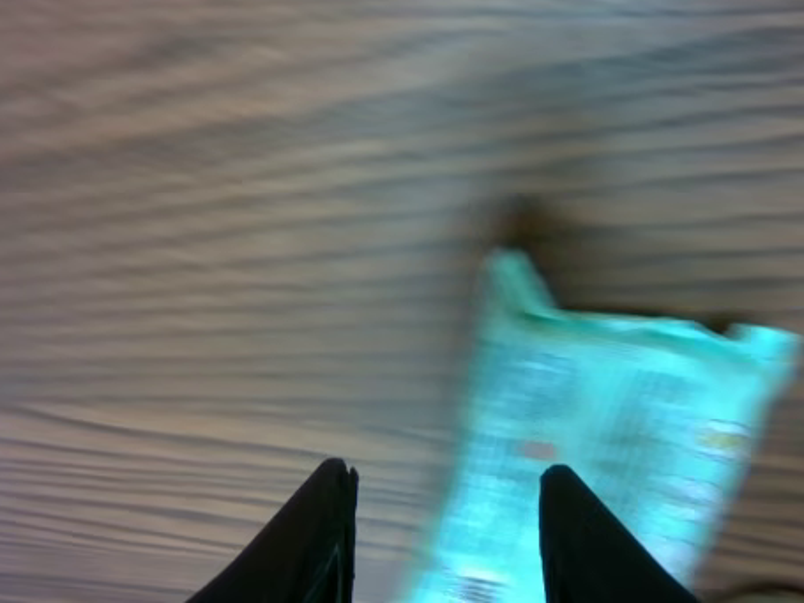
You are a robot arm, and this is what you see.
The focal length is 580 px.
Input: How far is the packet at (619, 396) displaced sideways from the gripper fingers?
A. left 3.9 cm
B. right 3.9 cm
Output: B
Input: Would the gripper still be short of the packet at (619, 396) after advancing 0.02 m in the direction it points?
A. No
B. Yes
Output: B
